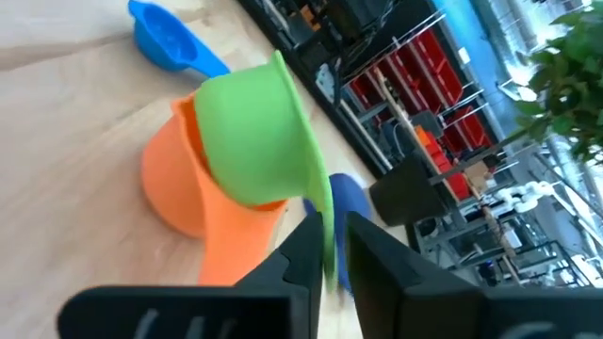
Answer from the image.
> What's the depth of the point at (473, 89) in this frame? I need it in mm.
3767 mm
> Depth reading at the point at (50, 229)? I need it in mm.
125 mm
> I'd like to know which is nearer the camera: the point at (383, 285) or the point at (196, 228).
the point at (383, 285)
